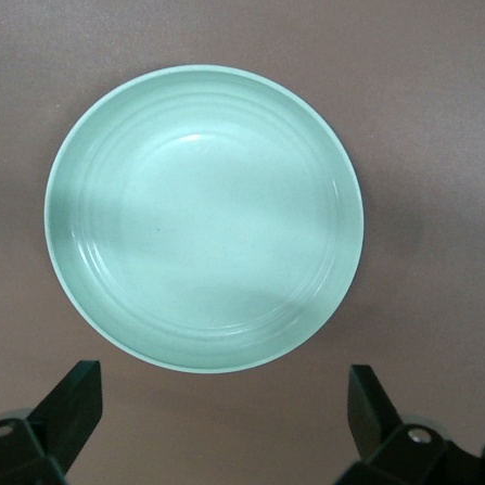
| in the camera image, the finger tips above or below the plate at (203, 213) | below |
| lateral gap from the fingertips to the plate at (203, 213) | 2.2 cm left |
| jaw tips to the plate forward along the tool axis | 12.5 cm |
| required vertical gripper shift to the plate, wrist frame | 6.2 cm up |
